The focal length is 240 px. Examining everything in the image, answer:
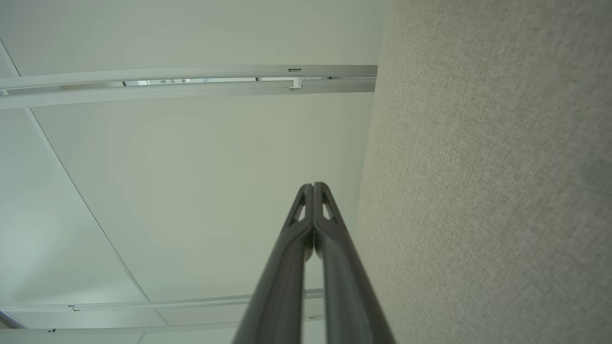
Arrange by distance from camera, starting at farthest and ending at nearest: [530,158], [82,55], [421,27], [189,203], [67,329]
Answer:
[67,329], [189,203], [82,55], [421,27], [530,158]

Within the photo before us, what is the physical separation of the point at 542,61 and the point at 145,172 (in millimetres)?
937

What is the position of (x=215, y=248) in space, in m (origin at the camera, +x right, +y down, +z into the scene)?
(-0.371, 0.320, 0.968)

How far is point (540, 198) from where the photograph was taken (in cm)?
11.9

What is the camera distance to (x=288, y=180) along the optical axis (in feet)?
2.73

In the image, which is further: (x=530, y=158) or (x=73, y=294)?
(x=73, y=294)

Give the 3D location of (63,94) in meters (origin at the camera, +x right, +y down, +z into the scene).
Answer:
(-0.708, -0.225, 0.653)

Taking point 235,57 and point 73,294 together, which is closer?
point 235,57

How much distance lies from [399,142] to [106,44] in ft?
2.58

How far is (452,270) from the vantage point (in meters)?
0.19

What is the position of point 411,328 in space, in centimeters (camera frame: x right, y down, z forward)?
(12.0, 17.8, 26.0)

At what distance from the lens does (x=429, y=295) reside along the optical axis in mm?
223

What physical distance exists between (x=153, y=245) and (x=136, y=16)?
31.64 inches

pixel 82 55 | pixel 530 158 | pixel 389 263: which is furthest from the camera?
pixel 82 55

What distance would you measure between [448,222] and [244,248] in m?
0.92

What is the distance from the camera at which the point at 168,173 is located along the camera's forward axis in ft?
2.58

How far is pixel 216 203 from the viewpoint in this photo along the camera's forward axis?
85.9 centimetres

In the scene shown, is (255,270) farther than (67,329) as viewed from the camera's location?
No

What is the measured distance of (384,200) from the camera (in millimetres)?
321

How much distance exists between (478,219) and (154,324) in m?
1.60

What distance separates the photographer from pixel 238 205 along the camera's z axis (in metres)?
0.87

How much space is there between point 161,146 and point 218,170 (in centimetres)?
18.9

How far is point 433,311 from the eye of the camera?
0.22 m
